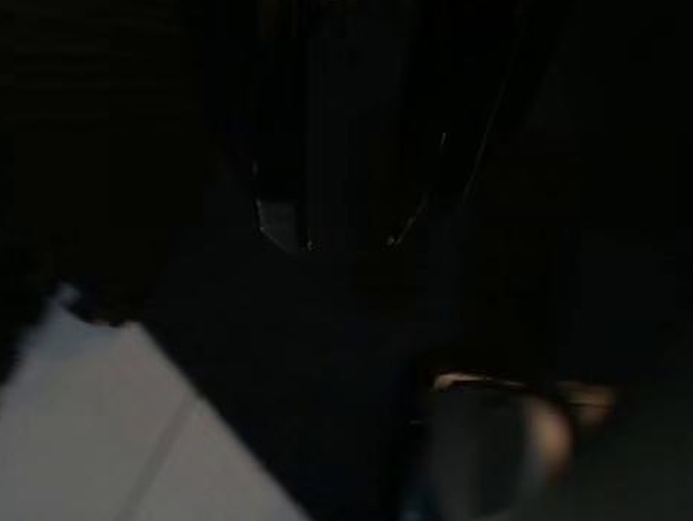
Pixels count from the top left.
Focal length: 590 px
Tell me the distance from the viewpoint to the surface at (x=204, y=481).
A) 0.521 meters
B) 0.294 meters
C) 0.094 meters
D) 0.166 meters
A)

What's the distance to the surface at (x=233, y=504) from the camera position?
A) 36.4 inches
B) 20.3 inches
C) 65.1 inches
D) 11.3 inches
B)

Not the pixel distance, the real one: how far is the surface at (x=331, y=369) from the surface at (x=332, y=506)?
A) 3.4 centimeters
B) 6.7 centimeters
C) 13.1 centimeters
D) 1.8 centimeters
C)

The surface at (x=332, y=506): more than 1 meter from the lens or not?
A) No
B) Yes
A)

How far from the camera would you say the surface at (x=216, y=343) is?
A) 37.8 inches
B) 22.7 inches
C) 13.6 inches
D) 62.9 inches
B)

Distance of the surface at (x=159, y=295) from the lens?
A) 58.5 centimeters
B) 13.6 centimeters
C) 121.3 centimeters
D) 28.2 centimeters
A)

